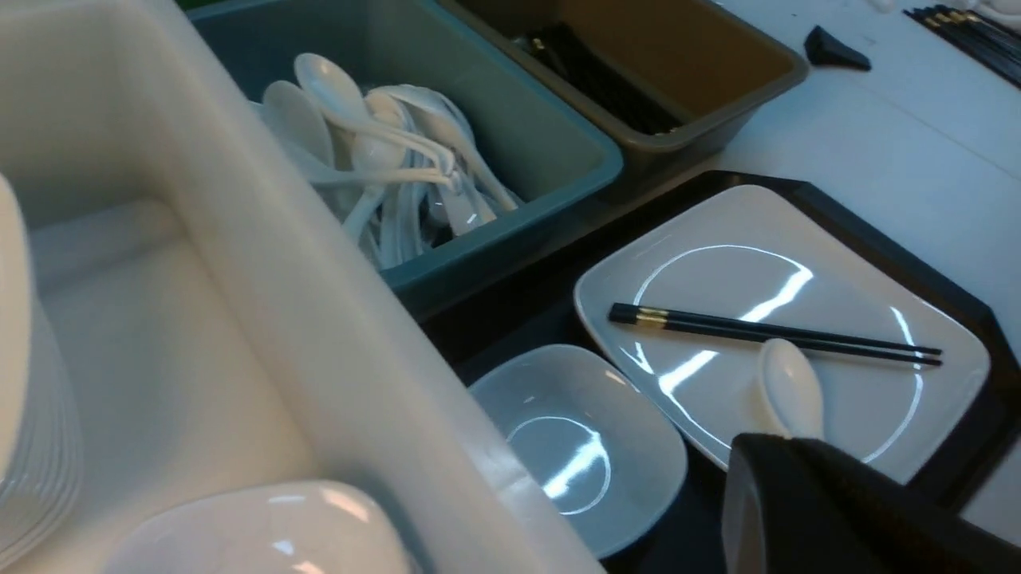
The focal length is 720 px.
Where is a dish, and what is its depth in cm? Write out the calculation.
Pixel: (597, 445)
Opposite edges: (526, 353), (656, 521)
Size in pixels = √((656 − 526)² + (521 − 353)²) = 212 px
Actual size ≈ 12.5 cm
Depth = focal length × actual size ÷ size in pixels = 720 × 12.5 ÷ 212 = 42.5 cm
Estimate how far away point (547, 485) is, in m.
0.425
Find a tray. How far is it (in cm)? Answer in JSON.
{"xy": [526, 309], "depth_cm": 51.9}
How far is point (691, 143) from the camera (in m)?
0.545
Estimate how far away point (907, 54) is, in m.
0.894
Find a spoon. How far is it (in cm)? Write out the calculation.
Pixel: (788, 381)
Opposite edges: (763, 400), (818, 381)
Size in pixels = √((818 − 763)² + (400 − 381)²) = 58 px
Actual size ≈ 4.0 cm
Depth = focal length × actual size ÷ size in pixels = 720 × 4.0 ÷ 58 = 49.7 cm
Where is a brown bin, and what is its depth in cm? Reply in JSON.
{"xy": [696, 58], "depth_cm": 69.8}
